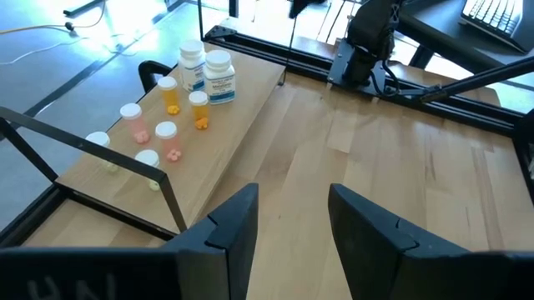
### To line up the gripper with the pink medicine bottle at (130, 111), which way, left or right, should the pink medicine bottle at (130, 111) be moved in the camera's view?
right

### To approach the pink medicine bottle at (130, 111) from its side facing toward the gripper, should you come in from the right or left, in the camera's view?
right

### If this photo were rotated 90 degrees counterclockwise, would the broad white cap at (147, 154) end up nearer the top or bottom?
bottom

